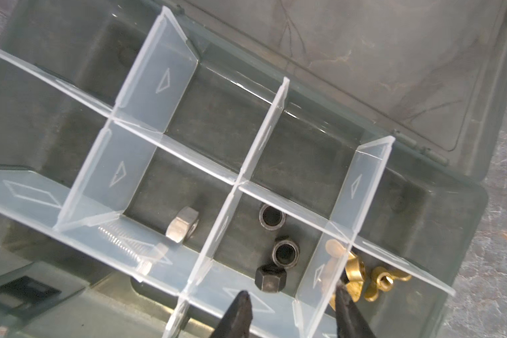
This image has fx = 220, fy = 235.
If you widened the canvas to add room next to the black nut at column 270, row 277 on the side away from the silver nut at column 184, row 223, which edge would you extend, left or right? Right.
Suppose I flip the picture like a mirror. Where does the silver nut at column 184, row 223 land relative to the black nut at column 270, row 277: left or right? Right.
